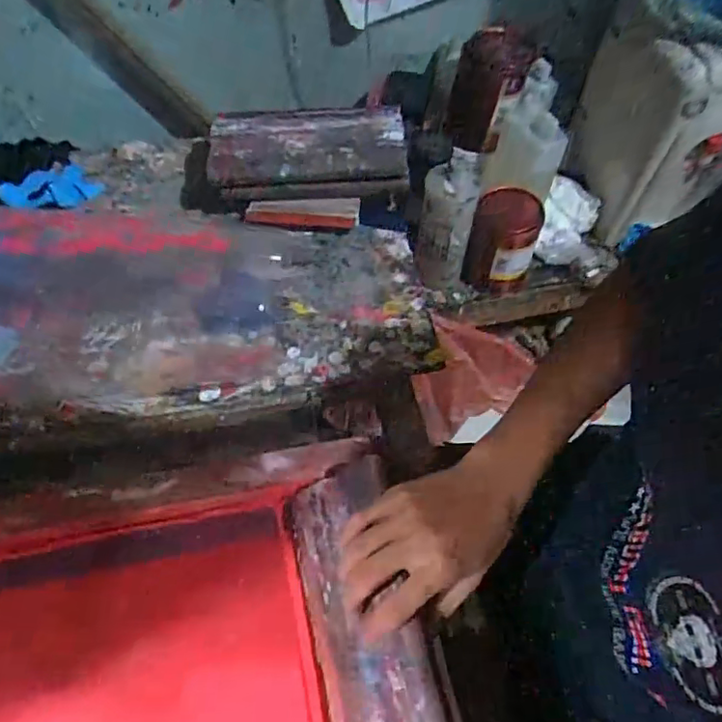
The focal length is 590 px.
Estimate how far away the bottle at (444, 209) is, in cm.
89.6
